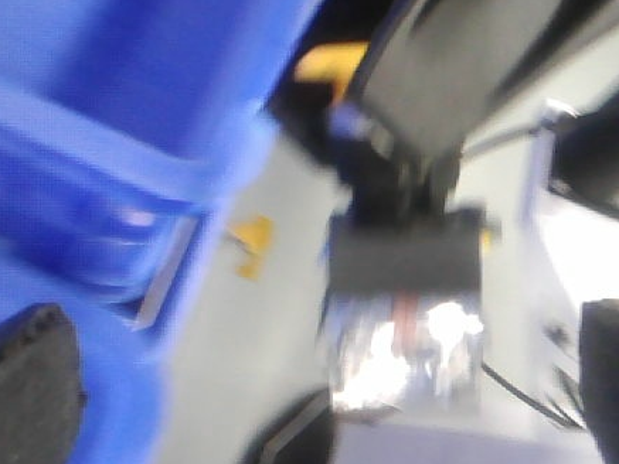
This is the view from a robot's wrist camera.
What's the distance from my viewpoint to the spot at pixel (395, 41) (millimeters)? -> Approximately 124mm
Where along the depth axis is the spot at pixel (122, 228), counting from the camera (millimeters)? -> Approximately 294mm
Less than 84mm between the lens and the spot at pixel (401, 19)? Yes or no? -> No
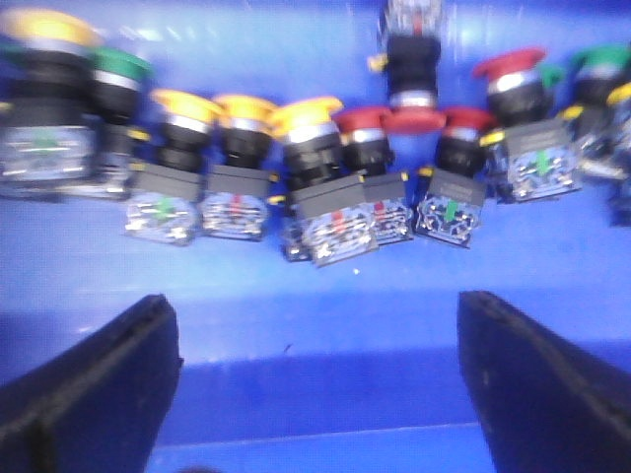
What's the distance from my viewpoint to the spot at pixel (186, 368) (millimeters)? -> Approximately 270mm
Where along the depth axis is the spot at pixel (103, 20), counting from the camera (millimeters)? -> Approximately 274mm
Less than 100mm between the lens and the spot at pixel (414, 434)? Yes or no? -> No
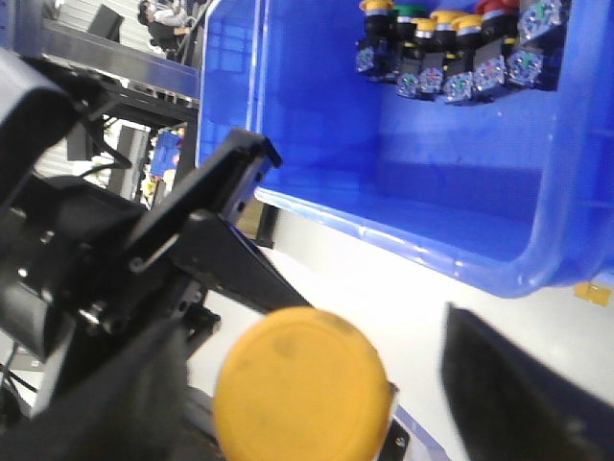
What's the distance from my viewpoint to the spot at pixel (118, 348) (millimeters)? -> Approximately 166mm
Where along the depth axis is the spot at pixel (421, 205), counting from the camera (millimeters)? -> Approximately 515mm
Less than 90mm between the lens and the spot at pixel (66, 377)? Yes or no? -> No
